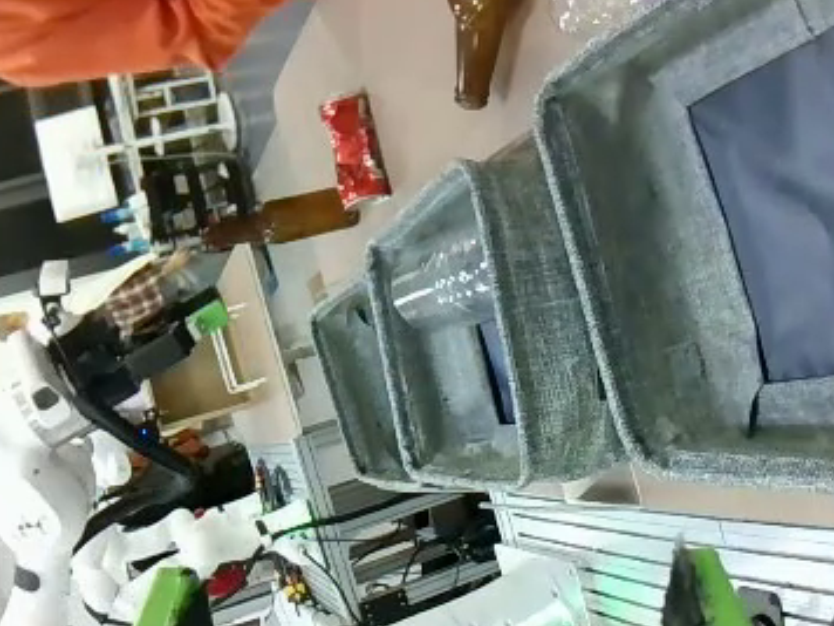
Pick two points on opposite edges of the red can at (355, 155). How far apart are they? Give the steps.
Actual span ≈ 12.3 cm
Opposite edges: (341, 96), (367, 203)
Span in pixels = √((367 - 341)² + (203 - 96)²) = 110 px
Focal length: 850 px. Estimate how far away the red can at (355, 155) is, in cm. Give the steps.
Distance = focal length · actual span / span in pixels = 850 · 12.3 / 110 = 95.0 cm
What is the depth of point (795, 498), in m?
0.460
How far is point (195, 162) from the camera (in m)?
4.901
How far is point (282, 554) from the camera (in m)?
2.595
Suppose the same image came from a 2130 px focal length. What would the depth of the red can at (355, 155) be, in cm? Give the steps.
Distance = focal length · actual span / span in pixels = 2130 · 12.3 / 110 = 238.2 cm
